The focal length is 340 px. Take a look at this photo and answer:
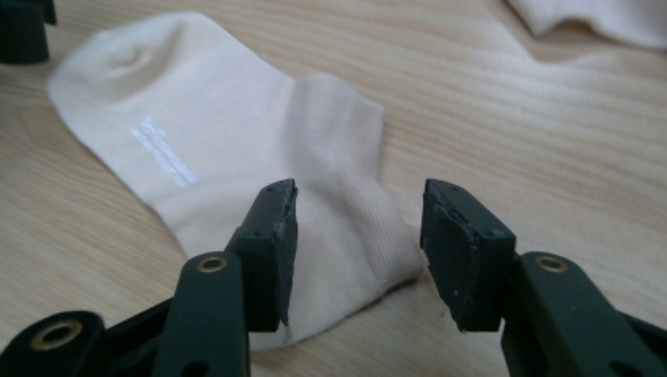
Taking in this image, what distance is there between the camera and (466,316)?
2.81 inches

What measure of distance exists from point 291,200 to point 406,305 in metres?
0.051

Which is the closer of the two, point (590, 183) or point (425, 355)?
point (425, 355)

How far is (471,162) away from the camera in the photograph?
0.130 m

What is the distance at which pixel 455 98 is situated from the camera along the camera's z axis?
0.144 meters

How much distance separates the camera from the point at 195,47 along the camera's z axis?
0.562 ft

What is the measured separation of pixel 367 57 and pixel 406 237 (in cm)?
9.3

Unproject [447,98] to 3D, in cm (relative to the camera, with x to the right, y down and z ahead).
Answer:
(4.9, -3.8, 14.5)

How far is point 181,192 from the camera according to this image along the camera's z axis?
5.17 inches

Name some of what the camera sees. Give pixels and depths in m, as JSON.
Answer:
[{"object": "ribbed cuff", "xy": [354, 212], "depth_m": 0.117}]

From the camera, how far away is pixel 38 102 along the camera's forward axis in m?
0.166

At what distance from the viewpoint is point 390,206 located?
117mm

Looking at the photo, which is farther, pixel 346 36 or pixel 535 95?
pixel 346 36

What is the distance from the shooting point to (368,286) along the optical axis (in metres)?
0.111

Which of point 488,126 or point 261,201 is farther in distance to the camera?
point 488,126

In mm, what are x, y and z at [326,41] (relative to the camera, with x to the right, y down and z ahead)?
(-3, -72, 168)

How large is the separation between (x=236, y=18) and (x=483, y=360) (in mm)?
192

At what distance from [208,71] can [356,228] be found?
109 millimetres
